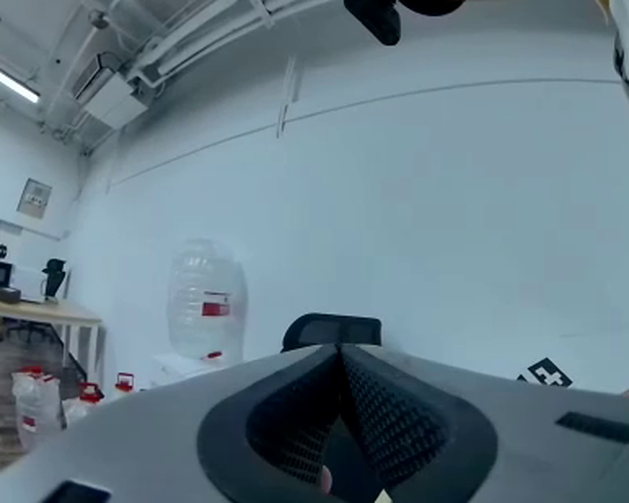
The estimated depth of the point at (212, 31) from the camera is 53.8 inches.
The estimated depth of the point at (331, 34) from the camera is 60.5 inches.
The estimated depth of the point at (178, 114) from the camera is 89.7 inches.
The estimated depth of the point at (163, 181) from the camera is 77.6 inches.
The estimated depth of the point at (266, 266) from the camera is 48.1 inches.
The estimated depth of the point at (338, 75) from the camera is 54.0 inches.
